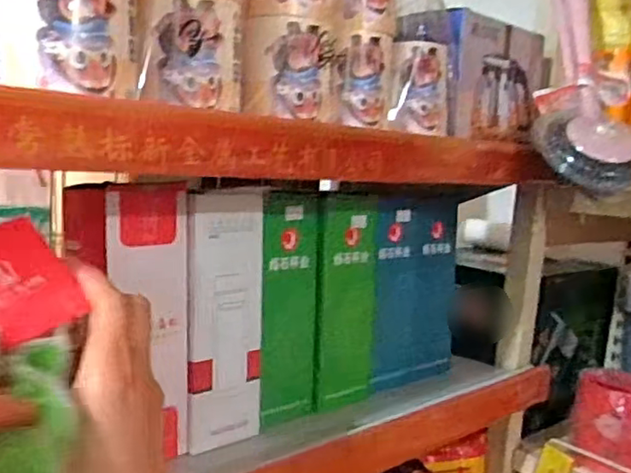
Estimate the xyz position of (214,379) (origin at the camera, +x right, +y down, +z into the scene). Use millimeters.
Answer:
(-84, 119, 518)

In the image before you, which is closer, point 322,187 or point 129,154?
point 129,154

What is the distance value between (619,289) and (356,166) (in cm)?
74.4

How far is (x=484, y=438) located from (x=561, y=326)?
0.756 feet

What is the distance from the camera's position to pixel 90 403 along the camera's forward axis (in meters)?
0.297

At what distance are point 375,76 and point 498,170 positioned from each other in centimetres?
26.6

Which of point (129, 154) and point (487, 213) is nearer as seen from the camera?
point (129, 154)

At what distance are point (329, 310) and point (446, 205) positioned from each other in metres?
0.204

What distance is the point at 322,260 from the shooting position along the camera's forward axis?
60.8cm

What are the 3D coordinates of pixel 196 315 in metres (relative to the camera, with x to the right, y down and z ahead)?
(-0.095, 0.064, 0.502)

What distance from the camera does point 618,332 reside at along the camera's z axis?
1.032m

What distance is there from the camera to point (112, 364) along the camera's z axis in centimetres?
30.9

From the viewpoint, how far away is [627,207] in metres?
0.739

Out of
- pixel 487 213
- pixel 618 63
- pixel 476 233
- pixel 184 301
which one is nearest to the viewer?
pixel 184 301

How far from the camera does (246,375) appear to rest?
1.775 ft

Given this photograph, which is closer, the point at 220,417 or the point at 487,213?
the point at 220,417

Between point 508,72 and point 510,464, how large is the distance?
49.3 centimetres

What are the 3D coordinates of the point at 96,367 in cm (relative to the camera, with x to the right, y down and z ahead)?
(-10.9, 6.5, 30.8)

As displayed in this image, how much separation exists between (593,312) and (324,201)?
64.8cm

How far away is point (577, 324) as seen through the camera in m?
1.030

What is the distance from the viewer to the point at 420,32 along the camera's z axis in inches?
21.45

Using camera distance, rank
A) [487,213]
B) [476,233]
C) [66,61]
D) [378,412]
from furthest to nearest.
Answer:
1. [487,213]
2. [476,233]
3. [378,412]
4. [66,61]

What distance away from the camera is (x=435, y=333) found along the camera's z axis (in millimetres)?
764
